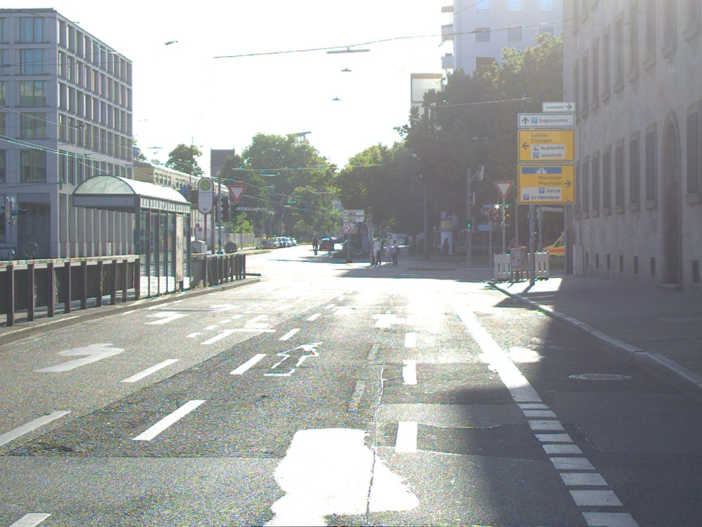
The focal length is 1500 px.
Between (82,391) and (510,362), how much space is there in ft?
21.4

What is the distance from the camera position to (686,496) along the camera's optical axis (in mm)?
9257

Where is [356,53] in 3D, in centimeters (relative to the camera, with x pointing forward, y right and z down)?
(5584, 18, -775)

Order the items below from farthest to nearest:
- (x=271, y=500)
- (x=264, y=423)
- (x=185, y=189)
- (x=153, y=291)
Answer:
(x=185, y=189), (x=153, y=291), (x=264, y=423), (x=271, y=500)

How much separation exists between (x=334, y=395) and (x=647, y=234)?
3374 cm

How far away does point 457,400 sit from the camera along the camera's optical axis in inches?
584

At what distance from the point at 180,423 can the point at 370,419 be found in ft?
5.53

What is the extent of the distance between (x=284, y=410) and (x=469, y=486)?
439 centimetres

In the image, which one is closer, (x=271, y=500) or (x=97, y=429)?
(x=271, y=500)

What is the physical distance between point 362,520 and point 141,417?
5.09 m

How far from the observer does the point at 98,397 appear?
48.7 feet

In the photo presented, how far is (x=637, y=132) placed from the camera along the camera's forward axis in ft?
163

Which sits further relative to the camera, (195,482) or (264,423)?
(264,423)

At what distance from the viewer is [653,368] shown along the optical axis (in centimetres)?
1899

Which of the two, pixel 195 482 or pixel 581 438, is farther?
pixel 581 438

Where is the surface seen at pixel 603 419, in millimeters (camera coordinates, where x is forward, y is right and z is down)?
(13129, 2195, 1348)

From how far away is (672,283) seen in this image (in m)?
42.5

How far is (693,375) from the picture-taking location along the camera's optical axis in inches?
669

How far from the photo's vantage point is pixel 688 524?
328 inches

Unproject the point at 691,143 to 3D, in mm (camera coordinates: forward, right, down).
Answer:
(39049, 8822, -3071)

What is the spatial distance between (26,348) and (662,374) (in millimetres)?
9131

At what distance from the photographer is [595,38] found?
61505 millimetres

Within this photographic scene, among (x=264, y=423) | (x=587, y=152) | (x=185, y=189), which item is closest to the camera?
(x=264, y=423)
